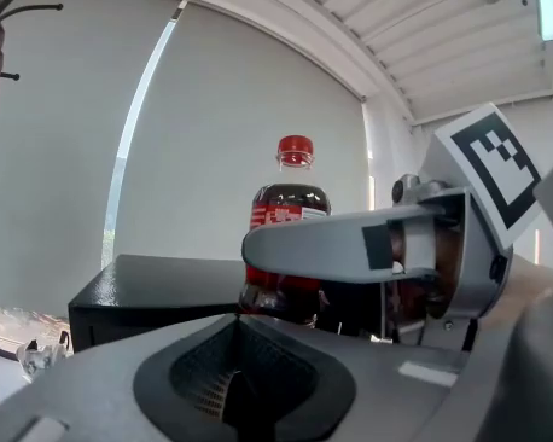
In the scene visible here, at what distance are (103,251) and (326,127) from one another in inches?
58.98

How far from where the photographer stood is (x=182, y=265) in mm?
369

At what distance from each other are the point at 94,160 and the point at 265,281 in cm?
78.3

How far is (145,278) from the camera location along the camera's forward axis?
211mm

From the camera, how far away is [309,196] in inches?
4.80

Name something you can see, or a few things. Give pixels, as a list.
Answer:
- bottle (291, 217)

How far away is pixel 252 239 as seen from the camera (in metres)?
0.10

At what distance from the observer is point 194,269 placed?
33.9 cm

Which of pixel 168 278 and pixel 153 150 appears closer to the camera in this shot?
pixel 168 278

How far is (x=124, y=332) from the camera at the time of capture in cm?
11.0

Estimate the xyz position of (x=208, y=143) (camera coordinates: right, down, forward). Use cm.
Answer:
(-29.2, -35.2, 73.5)

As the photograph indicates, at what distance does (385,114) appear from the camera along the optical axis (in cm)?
156.2

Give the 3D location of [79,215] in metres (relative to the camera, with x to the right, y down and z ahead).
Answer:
(-0.690, -0.026, 0.416)

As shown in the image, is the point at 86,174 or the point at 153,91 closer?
the point at 86,174

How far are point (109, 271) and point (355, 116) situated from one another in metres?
2.00

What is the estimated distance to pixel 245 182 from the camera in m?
0.84

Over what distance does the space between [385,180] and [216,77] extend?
1524mm

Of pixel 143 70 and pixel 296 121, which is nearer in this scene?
pixel 143 70
